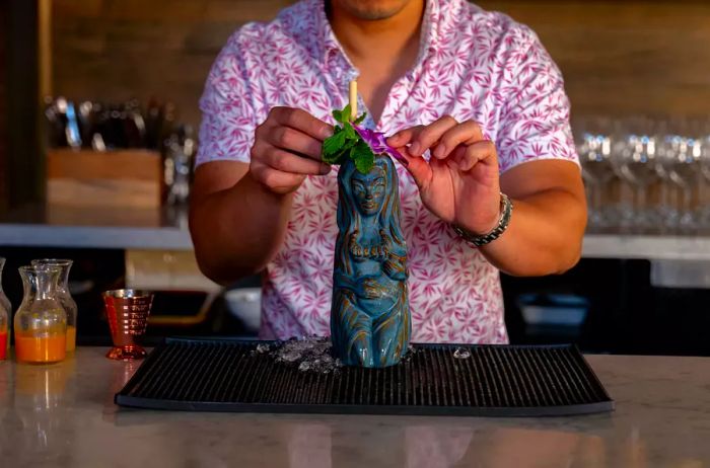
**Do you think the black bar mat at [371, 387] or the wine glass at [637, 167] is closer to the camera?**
the black bar mat

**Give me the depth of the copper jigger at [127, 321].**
1.71 m

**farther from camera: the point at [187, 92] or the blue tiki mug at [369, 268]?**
the point at [187, 92]

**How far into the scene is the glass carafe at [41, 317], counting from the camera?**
1.67 m

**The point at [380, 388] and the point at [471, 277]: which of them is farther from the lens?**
the point at [471, 277]

